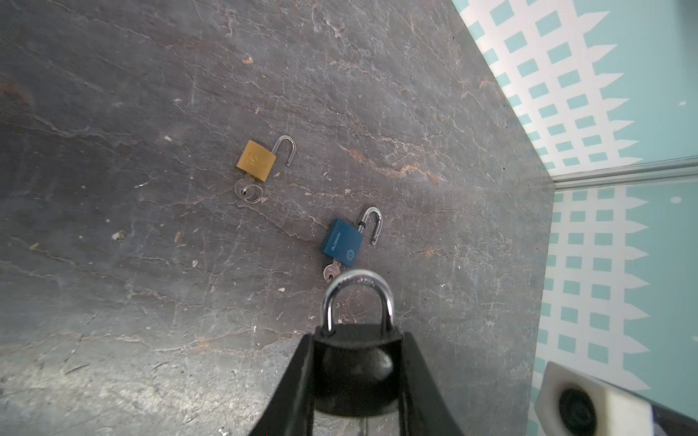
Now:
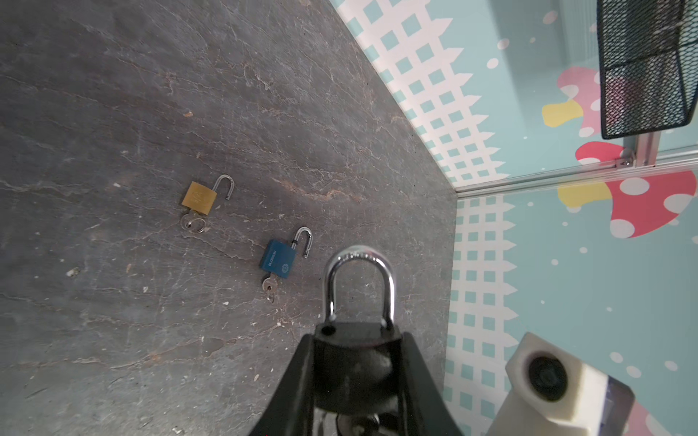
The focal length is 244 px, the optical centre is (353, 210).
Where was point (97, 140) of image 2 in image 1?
[149, 84]
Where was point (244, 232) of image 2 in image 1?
[304, 207]
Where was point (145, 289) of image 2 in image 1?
[194, 263]
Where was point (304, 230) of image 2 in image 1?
[373, 211]
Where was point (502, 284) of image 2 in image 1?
[623, 305]
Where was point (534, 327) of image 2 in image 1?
[679, 372]
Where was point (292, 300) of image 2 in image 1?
[355, 294]
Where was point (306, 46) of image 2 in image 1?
out of view
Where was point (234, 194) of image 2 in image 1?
[295, 160]
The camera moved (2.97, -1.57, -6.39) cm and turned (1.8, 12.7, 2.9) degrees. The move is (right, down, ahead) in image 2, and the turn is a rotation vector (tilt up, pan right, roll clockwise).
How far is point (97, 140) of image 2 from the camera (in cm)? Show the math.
In image 1: (149, 84)
Lens distortion: small, but non-square pixels can throw off triangulation
Depth ≈ 20.0 cm
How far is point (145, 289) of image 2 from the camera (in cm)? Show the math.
In image 1: (194, 263)
Lens distortion: small
Without the rotation = (194, 263) rotated by (-1.8, -12.7, -2.9) degrees = (104, 294)
Parallax in x = 104 − 145 = -41 px
Pixels from centre = 104 − 353 = -249 px
Depth = (focal length × move right − pixels from centre × move ahead) / parallax = (244 × 2.97 − (-249) × (-6.39)) / (-41) = (724.68 − 1591.11) / (-41) = -866.43 / (-41) = 21.1 cm
